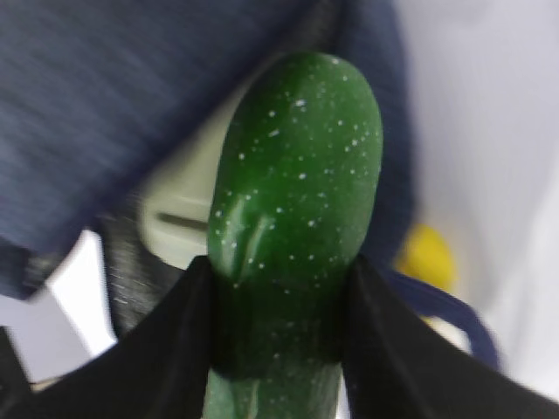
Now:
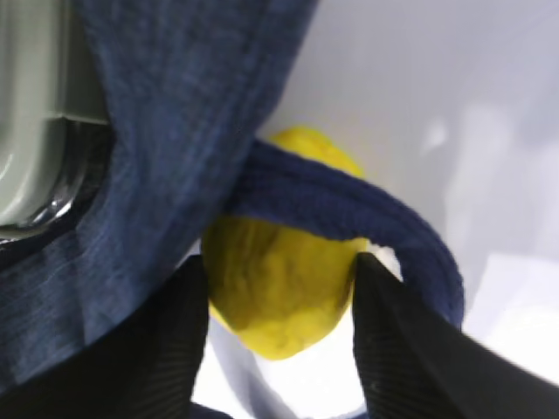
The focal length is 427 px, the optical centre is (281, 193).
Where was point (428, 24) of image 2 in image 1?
[473, 122]
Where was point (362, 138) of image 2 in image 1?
[429, 189]
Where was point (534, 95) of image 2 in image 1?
[537, 168]
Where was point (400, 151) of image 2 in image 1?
[453, 198]
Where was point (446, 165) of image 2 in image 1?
[482, 209]
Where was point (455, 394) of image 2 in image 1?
on the gripper
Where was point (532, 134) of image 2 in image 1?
[535, 193]
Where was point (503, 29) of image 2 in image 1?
[518, 128]
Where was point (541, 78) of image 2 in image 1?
[542, 158]
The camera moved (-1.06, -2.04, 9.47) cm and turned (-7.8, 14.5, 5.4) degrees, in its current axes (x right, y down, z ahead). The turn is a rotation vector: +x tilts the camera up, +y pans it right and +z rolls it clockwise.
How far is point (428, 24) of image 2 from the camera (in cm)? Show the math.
Same point in image 1: (473, 122)
Lens distortion: small
Corrected for the turn = (473, 122) rotated by (7.8, -14.5, -5.4) degrees = (349, 56)
Disparity in x = 349 - 428 = -79 px
Pixels from centre = 349 - 281 = 68 px
Depth = (focal length * move right - pixels from centre * move ahead) / disparity = (427 * (-1.06) - 68 * 9.47) / (-79) = (-452.62 - 643.96) / (-79) = -1096.58 / (-79) = 13.9 cm
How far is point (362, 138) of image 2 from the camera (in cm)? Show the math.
Same point in image 1: (429, 189)
Lens distortion: small
Corrected for the turn = (429, 189) rotated by (7.8, -14.5, -5.4) degrees = (313, 124)
Disparity in x = 313 - 362 = -49 px
Pixels from centre = 313 - 281 = 32 px
Depth = (focal length * move right - pixels from centre * move ahead) / disparity = (427 * (-1.06) - 32 * 9.47) / (-49) = (-452.62 - 303.04) / (-49) = -755.66 / (-49) = 15.4 cm
